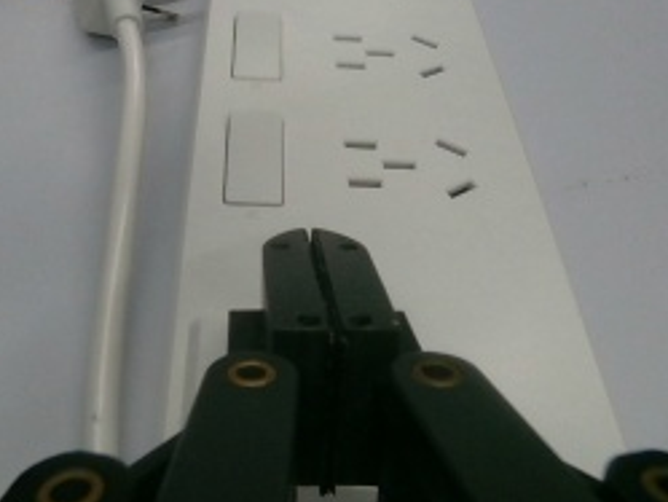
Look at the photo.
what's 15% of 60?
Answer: It's 9
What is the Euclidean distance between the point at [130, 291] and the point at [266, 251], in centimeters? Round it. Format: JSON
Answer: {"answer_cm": 6}
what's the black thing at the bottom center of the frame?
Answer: It's the robot's gripper, with its two fingers closed together.
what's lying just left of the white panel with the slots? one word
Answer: Cable
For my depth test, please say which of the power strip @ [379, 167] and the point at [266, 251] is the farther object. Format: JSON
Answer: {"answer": "power strip @ [379, 167]"}
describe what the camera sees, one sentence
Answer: A closed black gripper is over a white power strip with sockets and switches, with a white cable and plug beside it on a pale surface.
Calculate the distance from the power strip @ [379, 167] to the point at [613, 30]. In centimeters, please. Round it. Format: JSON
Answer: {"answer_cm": 15}
